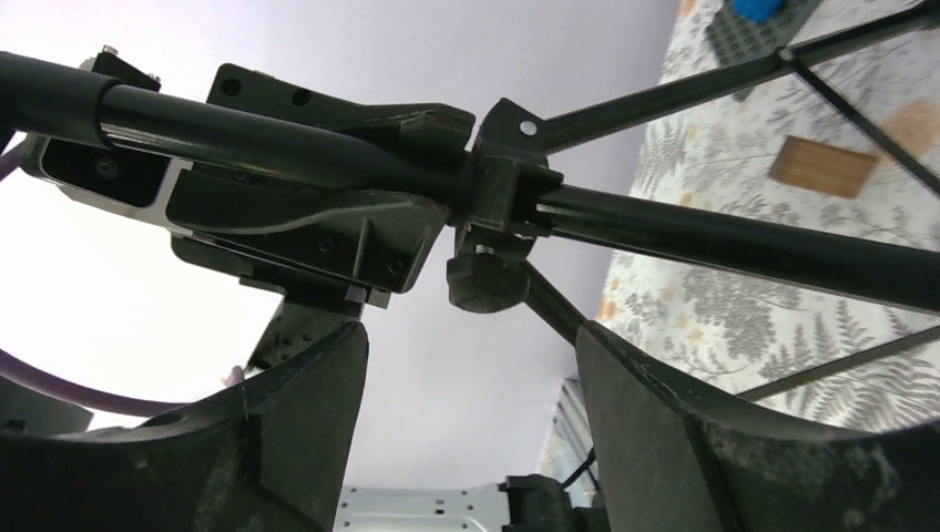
In the gripper's forward direction, the gap from the tips to the small wooden block measures 17.1 cm.
The lateral offset of the small wooden block from the gripper fingertips is 22.6 cm right.
